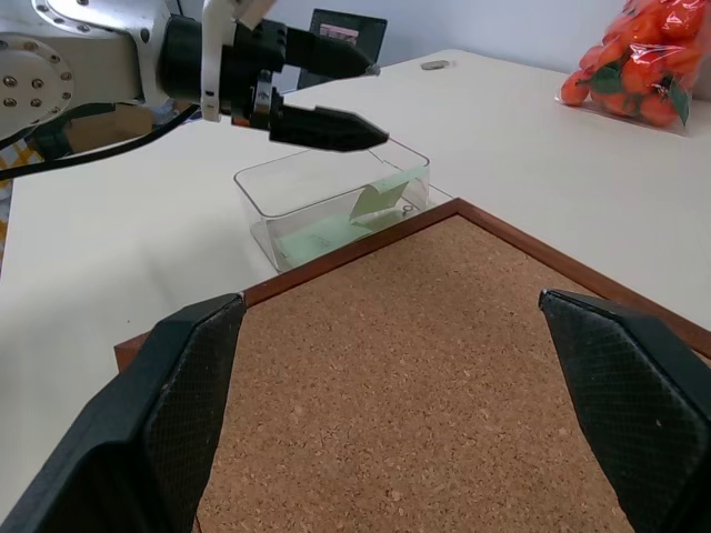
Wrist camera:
Estimate depth: the green note at x=383, y=195. (Unit: millimetres) Roughly is fine. Digits only. 361
What's the depth to the point at x=414, y=338? (Unit: millimetres) Roughly is fine. Digits only. 265
Next: depth of the point at x=166, y=100 minus depth of the point at x=498, y=469. (Unit: millimetres) Roughly is fine. Digits only. 86
how far away is the point at x=110, y=29 from the camera in this shot
(Unit: millimetres) Roughly is fine. Digits only. 245
When you look at this picture and think about how far things are from the camera, which would you say is nearer, the point at x=320, y=409 or the point at x=673, y=130? point at x=320, y=409
